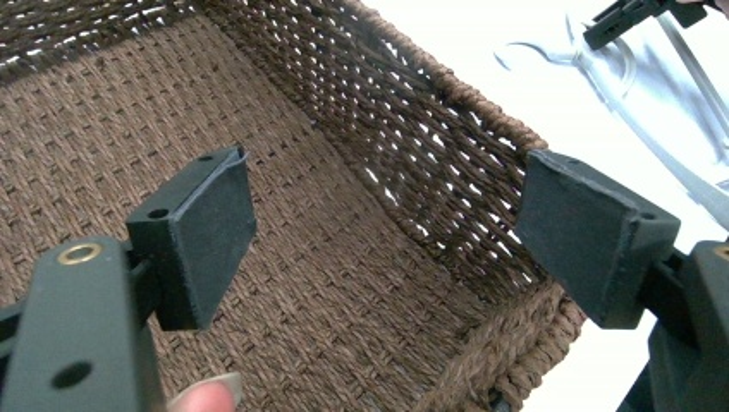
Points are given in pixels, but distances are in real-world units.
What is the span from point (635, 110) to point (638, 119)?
1.1cm

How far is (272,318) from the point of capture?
0.21 meters

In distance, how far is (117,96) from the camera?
282 millimetres

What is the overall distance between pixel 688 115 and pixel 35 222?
1.773ft

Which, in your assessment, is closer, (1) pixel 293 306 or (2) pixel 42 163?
(1) pixel 293 306

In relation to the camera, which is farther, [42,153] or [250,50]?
[250,50]

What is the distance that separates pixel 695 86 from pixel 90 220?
55.6cm

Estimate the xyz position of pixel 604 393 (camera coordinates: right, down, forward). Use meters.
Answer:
(0.139, 0.109, 0.215)

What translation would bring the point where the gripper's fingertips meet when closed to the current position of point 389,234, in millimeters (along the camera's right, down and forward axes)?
(12, 23, 142)

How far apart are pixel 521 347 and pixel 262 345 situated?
140 mm

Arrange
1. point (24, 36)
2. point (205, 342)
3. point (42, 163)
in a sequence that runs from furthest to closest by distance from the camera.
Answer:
point (24, 36) > point (42, 163) > point (205, 342)

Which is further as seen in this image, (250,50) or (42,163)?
(250,50)

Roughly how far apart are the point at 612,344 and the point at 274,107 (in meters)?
0.29

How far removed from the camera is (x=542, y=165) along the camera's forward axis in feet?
0.33

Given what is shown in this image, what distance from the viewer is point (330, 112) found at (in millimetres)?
264

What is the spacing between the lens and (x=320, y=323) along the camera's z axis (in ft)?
0.71

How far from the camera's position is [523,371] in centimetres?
10.3

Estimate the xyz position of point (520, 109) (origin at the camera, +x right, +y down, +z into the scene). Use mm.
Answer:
(139, -87, 333)

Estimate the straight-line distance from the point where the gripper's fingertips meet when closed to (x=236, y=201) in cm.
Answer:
4.0

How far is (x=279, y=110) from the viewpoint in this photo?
0.967ft

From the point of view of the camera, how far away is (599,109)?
0.35 meters

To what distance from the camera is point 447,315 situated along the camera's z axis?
22.6 centimetres

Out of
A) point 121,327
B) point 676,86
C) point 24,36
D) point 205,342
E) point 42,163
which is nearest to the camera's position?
point 121,327

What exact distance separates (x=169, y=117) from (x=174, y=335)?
162 millimetres

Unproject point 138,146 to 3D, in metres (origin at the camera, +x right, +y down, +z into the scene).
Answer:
(-0.160, -0.042, 0.262)

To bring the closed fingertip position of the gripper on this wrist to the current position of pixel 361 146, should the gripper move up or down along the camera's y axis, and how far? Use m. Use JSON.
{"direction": "up", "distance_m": 0.036}

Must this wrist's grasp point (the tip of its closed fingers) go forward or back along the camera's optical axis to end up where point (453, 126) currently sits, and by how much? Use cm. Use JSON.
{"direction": "forward", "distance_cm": 6.7}
